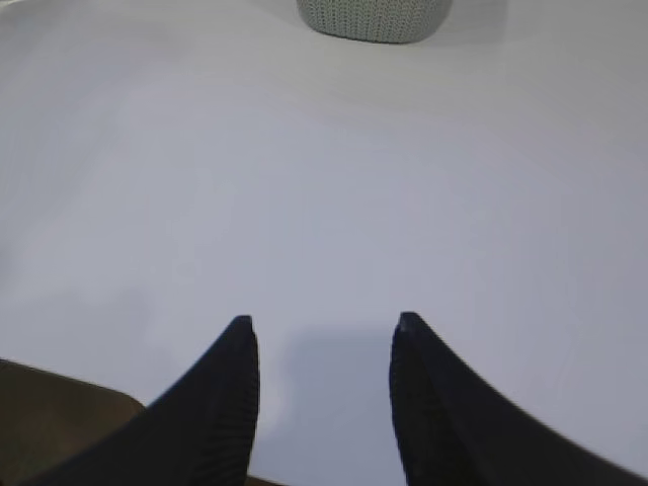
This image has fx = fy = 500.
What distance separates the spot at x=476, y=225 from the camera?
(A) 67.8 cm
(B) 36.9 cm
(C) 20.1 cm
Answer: B
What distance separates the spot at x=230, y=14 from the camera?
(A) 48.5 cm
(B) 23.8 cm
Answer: A
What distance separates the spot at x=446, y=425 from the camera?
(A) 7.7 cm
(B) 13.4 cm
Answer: A
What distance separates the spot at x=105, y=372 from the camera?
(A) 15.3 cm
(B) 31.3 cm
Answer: B
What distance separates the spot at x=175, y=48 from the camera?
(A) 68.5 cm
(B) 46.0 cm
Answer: B
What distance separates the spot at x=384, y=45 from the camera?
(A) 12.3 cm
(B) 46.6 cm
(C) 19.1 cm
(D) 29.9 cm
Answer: B
